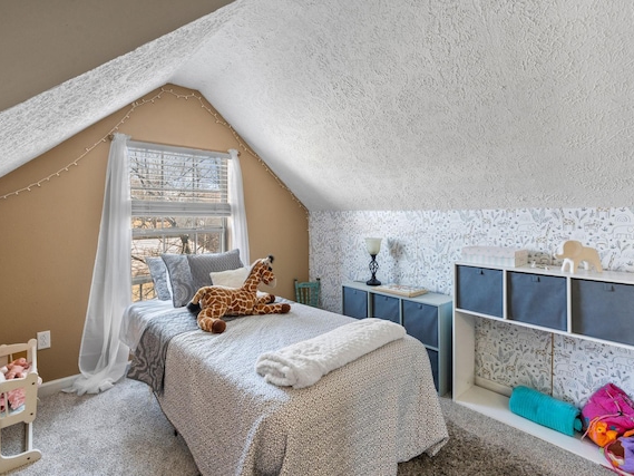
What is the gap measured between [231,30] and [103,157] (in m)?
1.46

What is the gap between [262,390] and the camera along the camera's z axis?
1.33 m

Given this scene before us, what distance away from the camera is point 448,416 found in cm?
226

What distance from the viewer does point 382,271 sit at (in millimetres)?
3316

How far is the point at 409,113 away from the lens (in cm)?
206

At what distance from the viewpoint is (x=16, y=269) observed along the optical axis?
2.32 meters

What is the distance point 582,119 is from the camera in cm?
164

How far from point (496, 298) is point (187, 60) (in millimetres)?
2626

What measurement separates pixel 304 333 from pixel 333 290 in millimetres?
1908

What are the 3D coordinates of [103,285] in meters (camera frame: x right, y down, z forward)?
(-1.64, 0.37, 2.59)

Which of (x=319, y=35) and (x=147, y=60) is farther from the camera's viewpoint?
(x=319, y=35)

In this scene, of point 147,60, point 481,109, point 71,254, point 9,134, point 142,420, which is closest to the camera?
point 9,134

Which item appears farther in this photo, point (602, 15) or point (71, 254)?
point (71, 254)

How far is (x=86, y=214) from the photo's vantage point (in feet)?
8.52

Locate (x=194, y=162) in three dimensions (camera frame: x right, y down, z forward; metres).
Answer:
(-1.13, -0.70, 3.13)

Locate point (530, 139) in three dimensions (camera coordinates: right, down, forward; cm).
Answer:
(114, -52, 186)

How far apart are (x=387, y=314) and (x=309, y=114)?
170cm

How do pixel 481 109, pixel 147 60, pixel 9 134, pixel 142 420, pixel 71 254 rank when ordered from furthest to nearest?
pixel 71 254, pixel 142 420, pixel 481 109, pixel 147 60, pixel 9 134

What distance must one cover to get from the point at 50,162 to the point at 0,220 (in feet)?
1.65

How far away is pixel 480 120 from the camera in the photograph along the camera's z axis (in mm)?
1893

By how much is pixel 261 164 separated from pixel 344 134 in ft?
4.31

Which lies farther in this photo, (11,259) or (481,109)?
(11,259)

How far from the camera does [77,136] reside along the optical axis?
2531 millimetres
